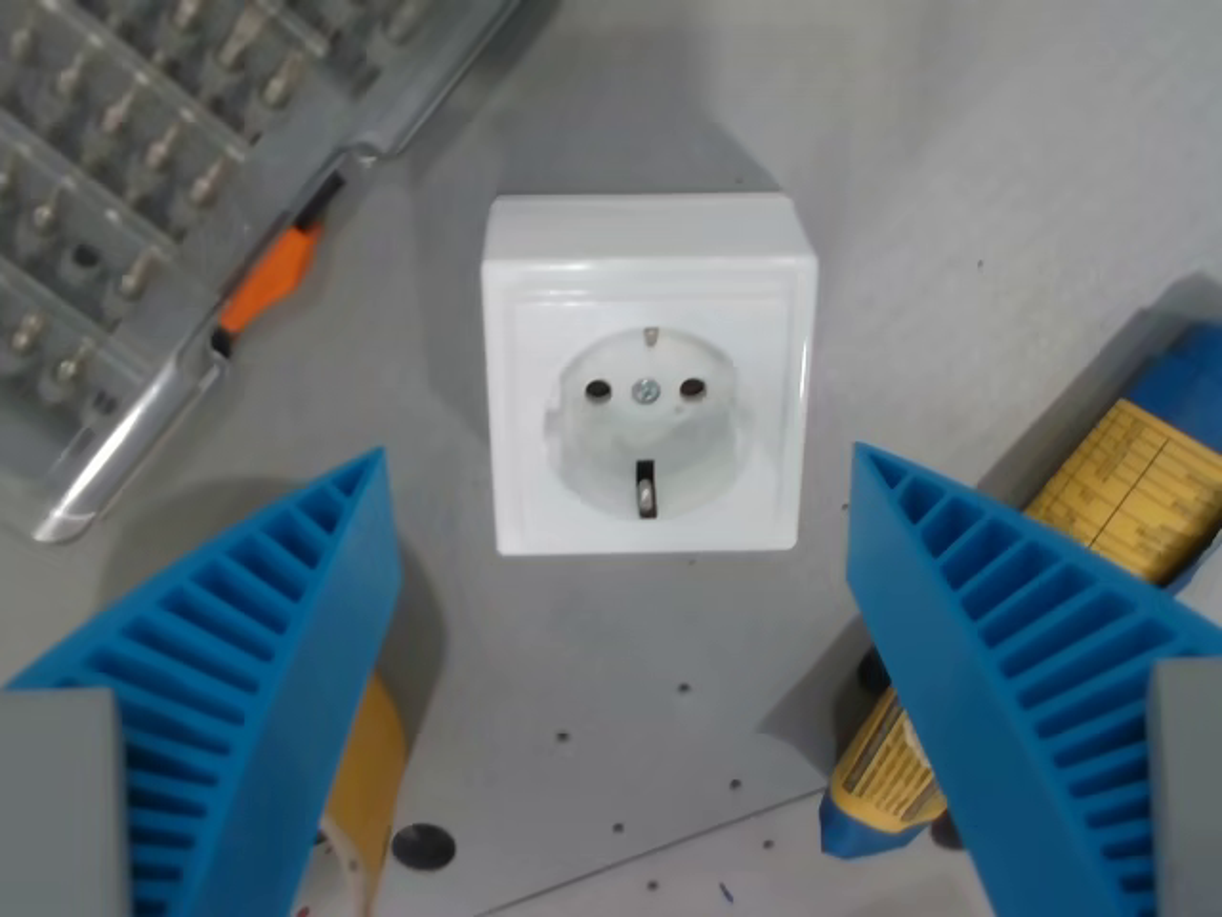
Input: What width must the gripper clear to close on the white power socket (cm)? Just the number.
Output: 6.0
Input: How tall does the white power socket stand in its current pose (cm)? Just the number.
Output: 5.1
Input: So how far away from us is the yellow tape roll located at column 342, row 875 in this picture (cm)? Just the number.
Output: 30.5
